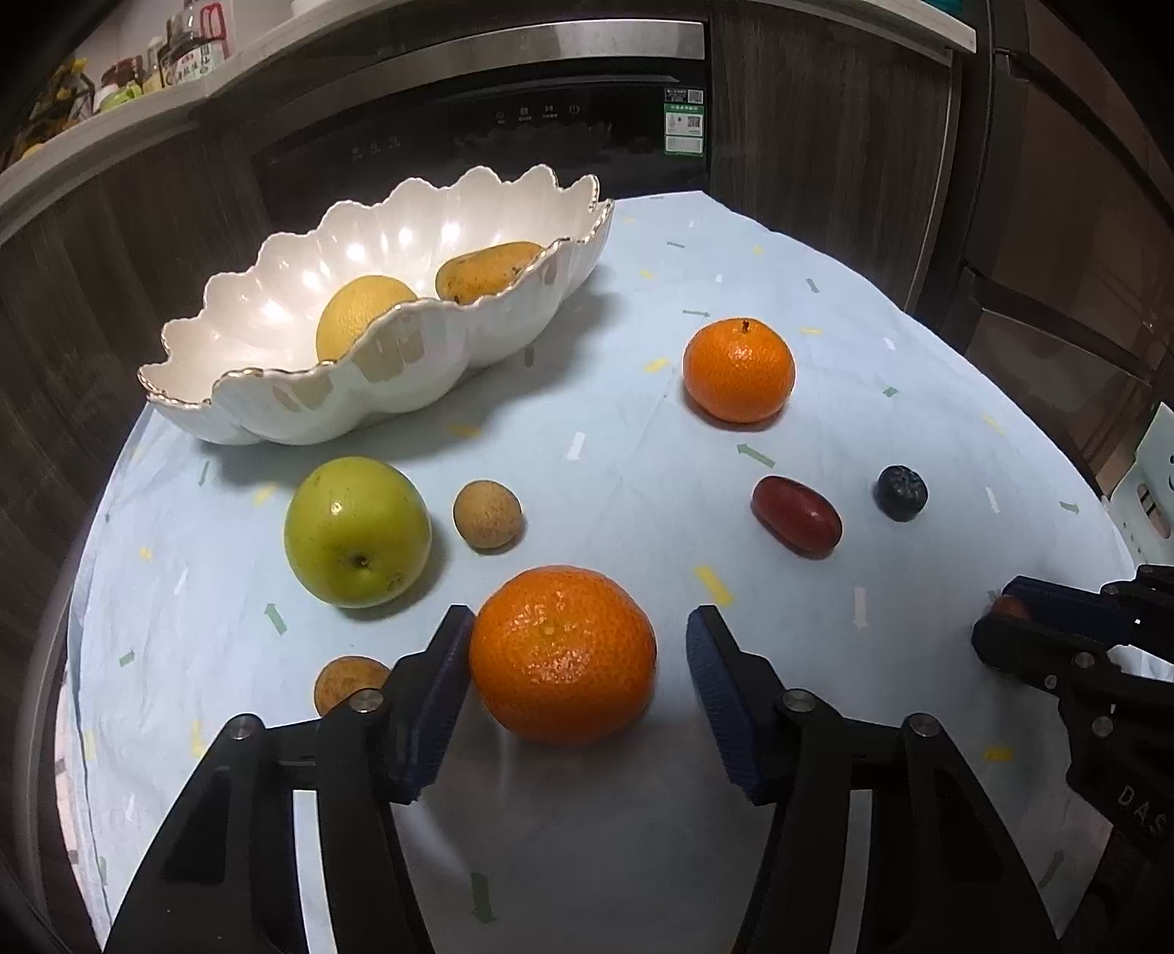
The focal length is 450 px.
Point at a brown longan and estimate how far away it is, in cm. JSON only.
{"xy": [486, 514], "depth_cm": 13.8}
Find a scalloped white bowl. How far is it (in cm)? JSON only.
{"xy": [485, 346], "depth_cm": 16.5}
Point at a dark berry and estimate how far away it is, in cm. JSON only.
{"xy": [901, 492], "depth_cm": 13.4}
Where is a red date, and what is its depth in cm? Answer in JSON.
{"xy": [797, 514], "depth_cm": 13.2}
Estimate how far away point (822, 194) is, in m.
0.391
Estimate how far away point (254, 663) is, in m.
0.122
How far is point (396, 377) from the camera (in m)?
0.144
